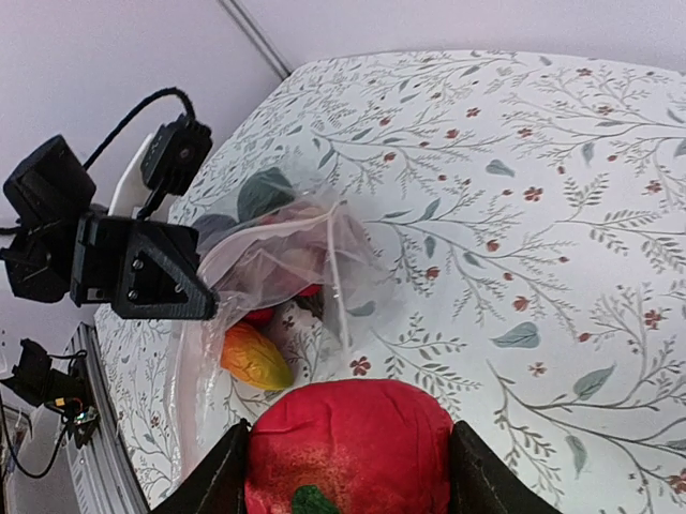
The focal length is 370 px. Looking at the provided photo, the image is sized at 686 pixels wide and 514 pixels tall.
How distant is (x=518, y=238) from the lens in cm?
26.3

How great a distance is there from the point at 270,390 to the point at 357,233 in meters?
0.17

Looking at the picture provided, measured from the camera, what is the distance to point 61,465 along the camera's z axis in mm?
413

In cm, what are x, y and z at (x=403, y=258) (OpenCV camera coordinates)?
(5.0, 0.3, 31.1)

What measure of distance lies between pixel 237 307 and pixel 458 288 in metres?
0.16

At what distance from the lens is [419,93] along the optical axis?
1.441ft

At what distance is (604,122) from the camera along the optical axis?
270 mm

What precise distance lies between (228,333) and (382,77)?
0.43 metres

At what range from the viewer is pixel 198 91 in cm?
68.1

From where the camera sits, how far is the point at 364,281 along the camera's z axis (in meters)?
0.32

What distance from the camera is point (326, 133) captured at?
19.64 inches

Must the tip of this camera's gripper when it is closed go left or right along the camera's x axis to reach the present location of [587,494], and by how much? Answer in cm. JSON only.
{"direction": "right", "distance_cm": 13.8}

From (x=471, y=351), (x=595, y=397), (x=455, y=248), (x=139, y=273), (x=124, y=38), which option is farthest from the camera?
(x=124, y=38)

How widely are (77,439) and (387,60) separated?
78.2 centimetres

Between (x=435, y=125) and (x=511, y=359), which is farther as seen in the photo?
(x=435, y=125)

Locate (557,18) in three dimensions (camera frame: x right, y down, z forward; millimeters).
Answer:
(255, -282, 322)

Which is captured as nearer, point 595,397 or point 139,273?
point 595,397

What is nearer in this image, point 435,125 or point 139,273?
point 139,273

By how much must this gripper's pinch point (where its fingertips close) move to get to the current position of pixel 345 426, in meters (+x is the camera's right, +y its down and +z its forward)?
(-0.001, -0.014, -0.018)

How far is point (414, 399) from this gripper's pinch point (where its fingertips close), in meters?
0.03

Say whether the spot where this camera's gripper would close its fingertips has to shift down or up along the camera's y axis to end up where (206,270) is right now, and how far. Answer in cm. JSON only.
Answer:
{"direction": "up", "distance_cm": 4.3}

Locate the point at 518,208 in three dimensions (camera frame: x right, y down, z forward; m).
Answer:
(0.143, -0.038, 0.277)

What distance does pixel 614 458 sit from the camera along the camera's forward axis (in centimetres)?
14.9

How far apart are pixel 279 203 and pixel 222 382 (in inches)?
7.51

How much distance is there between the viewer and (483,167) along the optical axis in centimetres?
32.0

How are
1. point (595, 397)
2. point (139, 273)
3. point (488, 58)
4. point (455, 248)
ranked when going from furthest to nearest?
point (488, 58) > point (455, 248) > point (139, 273) > point (595, 397)

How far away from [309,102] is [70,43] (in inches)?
19.08
